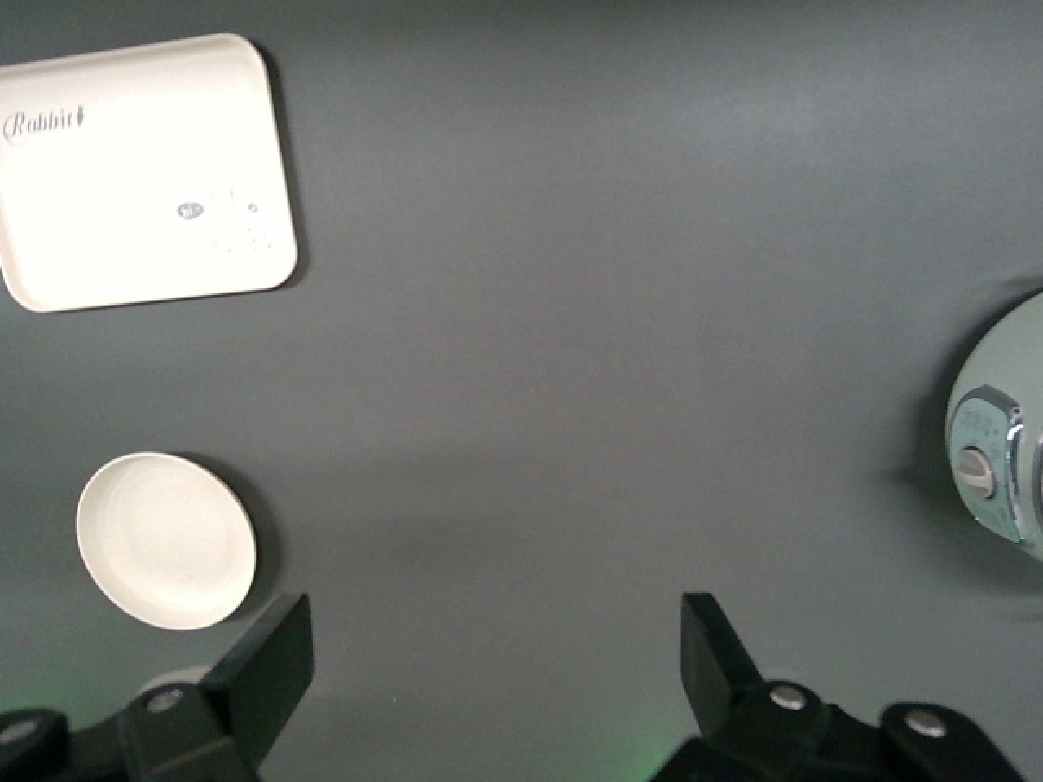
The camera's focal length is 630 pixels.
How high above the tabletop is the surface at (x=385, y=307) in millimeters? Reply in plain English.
Its height is 0 mm.
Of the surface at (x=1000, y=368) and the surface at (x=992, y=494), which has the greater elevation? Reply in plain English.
The surface at (x=992, y=494) is higher.
